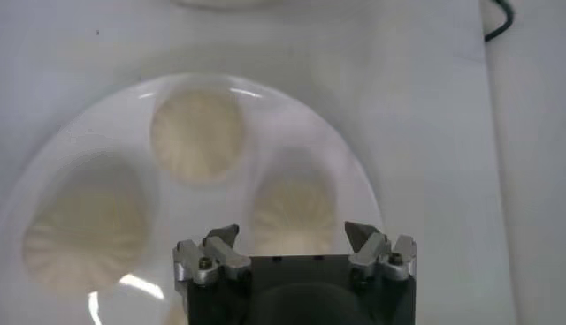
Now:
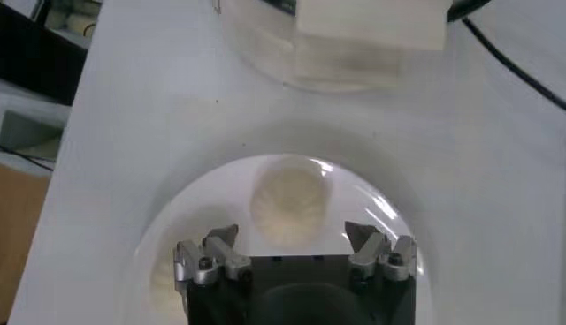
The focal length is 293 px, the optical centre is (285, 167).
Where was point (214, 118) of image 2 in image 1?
[97, 51]
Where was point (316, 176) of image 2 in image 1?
[229, 96]
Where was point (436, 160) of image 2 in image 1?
[361, 69]
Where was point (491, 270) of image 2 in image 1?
[434, 174]
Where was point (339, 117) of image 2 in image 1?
[248, 35]
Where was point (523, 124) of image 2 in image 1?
[440, 25]
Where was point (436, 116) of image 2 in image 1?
[353, 24]
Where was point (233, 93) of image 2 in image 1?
[116, 20]
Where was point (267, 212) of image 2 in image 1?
[178, 147]
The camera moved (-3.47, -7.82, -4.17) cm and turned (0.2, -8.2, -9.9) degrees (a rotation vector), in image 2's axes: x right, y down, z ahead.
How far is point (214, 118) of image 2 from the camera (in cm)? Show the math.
In image 1: (97, 51)
Lens distortion: small
Without the rotation = (97, 51) rotated by (-0.2, 8.2, 9.9) degrees = (172, 35)
Parallax in y = 35 - 118 = -83 px
Pixels from centre = 35 - 167 = -132 px
Depth = (focal length * move down - pixels from centre * move ahead) / parallax = (293 * (-7.82) - (-132) * (-4.17)) / (-83) = (-2291.26 - 550.44) / (-83) = -2841.7 / (-83) = 34.2 cm
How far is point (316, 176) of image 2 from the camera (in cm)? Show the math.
In image 1: (229, 96)
Lens distortion: small
Without the rotation = (229, 96) rotated by (-0.2, 8.2, 9.9) degrees = (284, 93)
Parallax in y = 93 - 176 = -83 px
Pixels from centre = 93 - 167 = -74 px
Depth = (focal length * move down - pixels from centre * move ahead) / parallax = (293 * (-7.82) - (-74) * (-4.17)) / (-83) = (-2291.26 - 308.58) / (-83) = -2599.84 / (-83) = 31.3 cm
